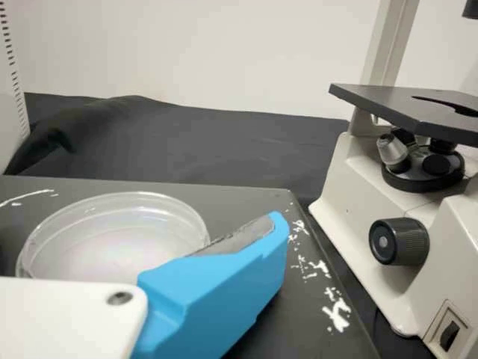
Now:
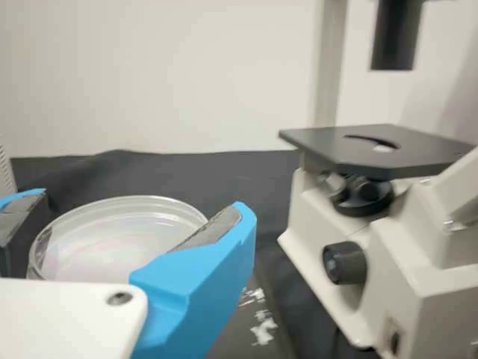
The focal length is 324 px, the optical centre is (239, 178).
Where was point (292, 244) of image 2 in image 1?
[325, 214]
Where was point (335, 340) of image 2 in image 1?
[374, 322]
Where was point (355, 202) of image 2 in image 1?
[416, 174]
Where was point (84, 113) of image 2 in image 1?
[103, 52]
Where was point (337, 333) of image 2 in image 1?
[377, 315]
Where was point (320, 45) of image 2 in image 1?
out of view
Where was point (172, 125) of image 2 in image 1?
[194, 76]
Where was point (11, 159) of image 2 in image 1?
[25, 93]
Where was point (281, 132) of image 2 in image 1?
[334, 86]
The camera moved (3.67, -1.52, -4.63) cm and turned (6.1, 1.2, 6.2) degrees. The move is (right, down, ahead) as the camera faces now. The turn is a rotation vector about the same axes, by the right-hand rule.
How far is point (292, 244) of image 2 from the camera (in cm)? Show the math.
In image 1: (325, 214)
Lens distortion: small
With the camera's turn undone = (325, 214) rotated by (-6.1, -1.2, -6.2) degrees = (324, 240)
Shift in x = 324 − 292 = 32 px
Pixels from centre = 324 − 239 = 85 px
Depth = (focal length × move right − pixels from centre × move ahead) / shift = (324 × 3.67 − 85 × (-4.63)) / 32 = (1189.08 − (-393.55)) / 32 = 1582.63 / 32 = 49.5 cm
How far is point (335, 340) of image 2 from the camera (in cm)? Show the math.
In image 1: (374, 322)
Lens distortion: small
With the camera's turn undone = (374, 322) rotated by (-6.1, -1.2, -6.2) degrees = (390, 348)
Shift in x = 390 − 335 = 55 px
Pixels from centre = 390 − 239 = 151 px
Depth = (focal length × move right − pixels from centre × move ahead) / shift = (324 × 3.67 − 151 × (-4.63)) / 55 = (1189.08 − (-699.13)) / 55 = 1888.21 / 55 = 34.3 cm
